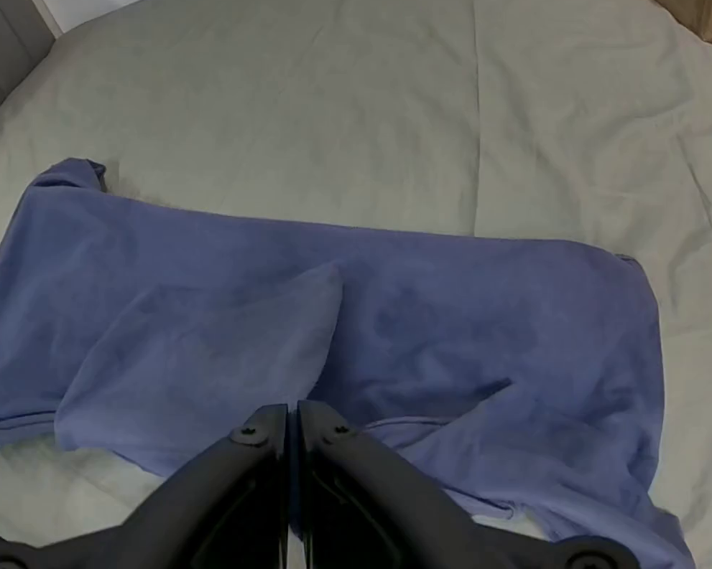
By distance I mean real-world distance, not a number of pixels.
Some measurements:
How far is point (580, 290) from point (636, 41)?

0.43 metres

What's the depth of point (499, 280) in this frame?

0.26 metres

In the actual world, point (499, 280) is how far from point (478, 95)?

0.23 metres

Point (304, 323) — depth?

0.25 metres

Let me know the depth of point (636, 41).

0.41 metres

